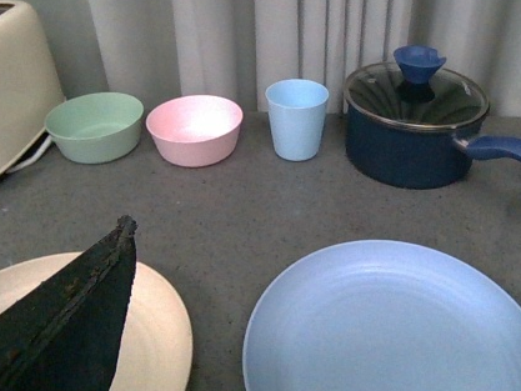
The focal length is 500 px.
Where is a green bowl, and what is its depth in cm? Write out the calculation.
Location: (109, 135)
Opposite edges: (46, 128), (140, 128)
Apparent span = 140 - 46 = 94 px
Real span ≈ 11.1 cm
Distance = focal length × real span / apparent span = 500 × 11.1 / 94 = 59.0 cm
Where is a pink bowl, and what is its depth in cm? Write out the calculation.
Location: (194, 129)
Opposite edges: (149, 131), (239, 131)
Apparent span = 239 - 149 = 90 px
Real span ≈ 11.2 cm
Distance = focal length × real span / apparent span = 500 × 11.2 / 90 = 62.2 cm
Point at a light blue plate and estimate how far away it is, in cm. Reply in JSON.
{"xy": [372, 330], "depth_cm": 40.2}
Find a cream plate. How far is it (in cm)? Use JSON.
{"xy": [155, 354], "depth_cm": 36.9}
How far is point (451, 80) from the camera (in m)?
0.623
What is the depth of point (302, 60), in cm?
68.9
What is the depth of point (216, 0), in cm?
65.1
